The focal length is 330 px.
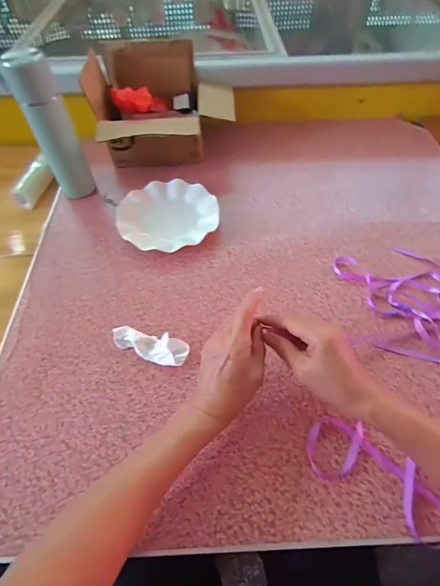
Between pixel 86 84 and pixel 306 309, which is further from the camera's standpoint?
pixel 86 84

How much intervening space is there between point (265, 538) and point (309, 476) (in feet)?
0.258

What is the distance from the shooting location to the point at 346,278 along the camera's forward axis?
1.752ft

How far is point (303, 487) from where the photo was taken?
0.368 meters

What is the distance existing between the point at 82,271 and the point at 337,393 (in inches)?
16.96

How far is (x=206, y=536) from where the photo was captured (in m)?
0.344

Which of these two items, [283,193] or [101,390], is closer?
[101,390]

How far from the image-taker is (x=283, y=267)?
548 millimetres

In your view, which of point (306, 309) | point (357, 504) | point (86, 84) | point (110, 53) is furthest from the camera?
point (110, 53)

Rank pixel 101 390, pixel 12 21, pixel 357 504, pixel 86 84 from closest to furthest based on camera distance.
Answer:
pixel 357 504 < pixel 101 390 < pixel 86 84 < pixel 12 21

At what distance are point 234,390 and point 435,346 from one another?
1.007 ft

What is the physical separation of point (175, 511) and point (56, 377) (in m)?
0.230

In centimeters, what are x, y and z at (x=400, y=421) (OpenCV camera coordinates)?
(18.2, 13.0, 33.2)

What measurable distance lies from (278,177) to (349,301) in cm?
32.7

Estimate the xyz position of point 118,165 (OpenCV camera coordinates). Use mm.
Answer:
(-214, -269, 692)

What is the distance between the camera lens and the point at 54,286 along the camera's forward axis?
0.529 m

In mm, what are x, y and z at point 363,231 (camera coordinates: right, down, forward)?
(259, -111, 591)

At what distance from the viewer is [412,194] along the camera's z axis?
651 millimetres

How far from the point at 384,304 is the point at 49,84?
2.059ft

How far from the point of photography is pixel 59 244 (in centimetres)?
58.3

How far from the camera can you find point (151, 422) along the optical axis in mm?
414

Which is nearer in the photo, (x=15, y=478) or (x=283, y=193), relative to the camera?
(x=15, y=478)

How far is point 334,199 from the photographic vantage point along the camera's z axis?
63.9 cm
